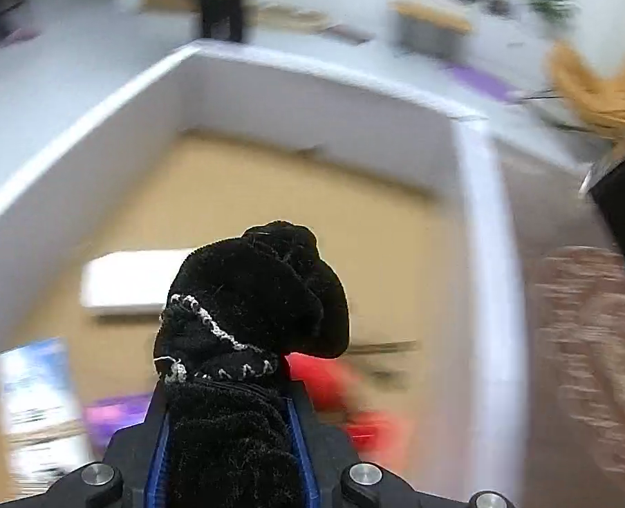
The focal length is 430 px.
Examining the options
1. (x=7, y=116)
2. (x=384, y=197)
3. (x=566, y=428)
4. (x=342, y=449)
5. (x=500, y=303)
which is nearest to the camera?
(x=342, y=449)

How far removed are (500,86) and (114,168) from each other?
2757 millimetres

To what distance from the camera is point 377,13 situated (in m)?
2.50

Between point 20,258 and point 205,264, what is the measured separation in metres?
0.21

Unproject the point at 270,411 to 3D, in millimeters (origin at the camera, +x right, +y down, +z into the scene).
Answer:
(-9, 36, 93)

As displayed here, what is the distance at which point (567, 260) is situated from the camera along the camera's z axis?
0.43m

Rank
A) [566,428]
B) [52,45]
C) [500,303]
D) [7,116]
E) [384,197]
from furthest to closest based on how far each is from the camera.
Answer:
1. [52,45]
2. [7,116]
3. [384,197]
4. [566,428]
5. [500,303]

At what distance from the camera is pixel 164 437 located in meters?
0.08

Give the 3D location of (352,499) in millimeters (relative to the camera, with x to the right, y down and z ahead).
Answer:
(9, 46, 71)

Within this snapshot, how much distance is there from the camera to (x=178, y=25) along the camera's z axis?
2.29 meters

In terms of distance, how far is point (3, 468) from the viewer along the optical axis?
0.581ft

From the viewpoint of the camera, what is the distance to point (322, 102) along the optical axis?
0.39 m

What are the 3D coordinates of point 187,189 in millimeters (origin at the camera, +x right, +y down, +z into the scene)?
(-113, -60, 376)

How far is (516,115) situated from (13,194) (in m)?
2.52

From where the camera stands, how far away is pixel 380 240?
0.36m

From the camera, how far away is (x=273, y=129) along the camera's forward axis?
42.3 cm

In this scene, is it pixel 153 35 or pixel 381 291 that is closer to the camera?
pixel 381 291

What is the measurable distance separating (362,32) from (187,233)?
108.47 inches

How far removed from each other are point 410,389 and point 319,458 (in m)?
0.20

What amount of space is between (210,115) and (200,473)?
0.41 meters

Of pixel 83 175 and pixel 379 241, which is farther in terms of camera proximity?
pixel 379 241

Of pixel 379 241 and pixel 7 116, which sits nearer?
pixel 379 241

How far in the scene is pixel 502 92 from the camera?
7.853ft
